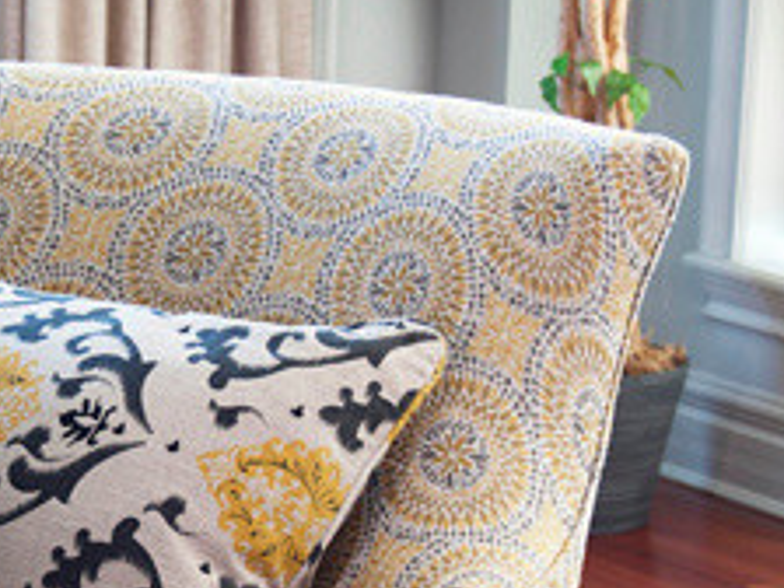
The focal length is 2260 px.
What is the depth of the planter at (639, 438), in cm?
345.3
